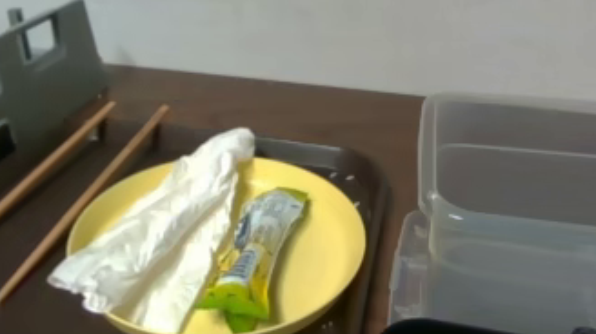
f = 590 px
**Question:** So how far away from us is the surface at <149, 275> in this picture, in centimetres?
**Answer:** 33.5 centimetres, roughly.

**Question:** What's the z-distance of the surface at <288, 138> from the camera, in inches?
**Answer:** The surface at <288, 138> sits about 20.9 inches away.

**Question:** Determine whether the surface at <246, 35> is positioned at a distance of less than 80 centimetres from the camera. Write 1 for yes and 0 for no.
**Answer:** 1

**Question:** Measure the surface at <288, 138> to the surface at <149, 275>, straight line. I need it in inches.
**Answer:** Around 8.9 inches.

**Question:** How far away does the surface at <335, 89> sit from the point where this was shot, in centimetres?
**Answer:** 62.5 centimetres, roughly.

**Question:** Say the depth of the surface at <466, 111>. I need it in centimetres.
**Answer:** Roughly 35.3 centimetres from the viewpoint.

